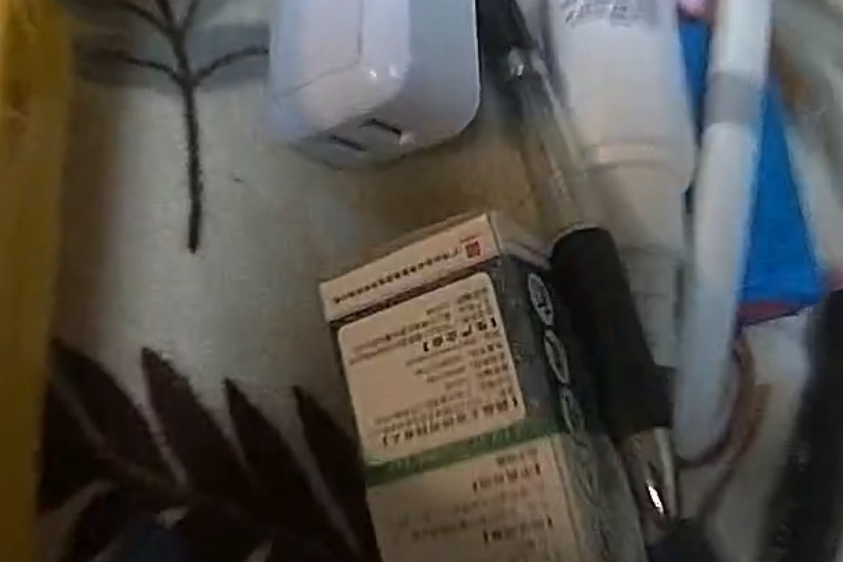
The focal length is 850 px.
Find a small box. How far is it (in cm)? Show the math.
Pixel: (504, 524)
Opposite edges: (366, 492), (601, 437)
Apparent span = sqrt((601 - 366)**2 + (492 - 437)**2) = 241 px
Real span ~ 3.7 cm
Depth = focal length * real span / apparent span = 850 * 3.7 / 241 = 13.0 cm
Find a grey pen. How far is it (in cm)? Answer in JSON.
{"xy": [580, 262], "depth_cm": 14.0}
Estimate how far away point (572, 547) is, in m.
0.117
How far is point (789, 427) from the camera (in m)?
0.173
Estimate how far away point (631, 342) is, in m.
0.137
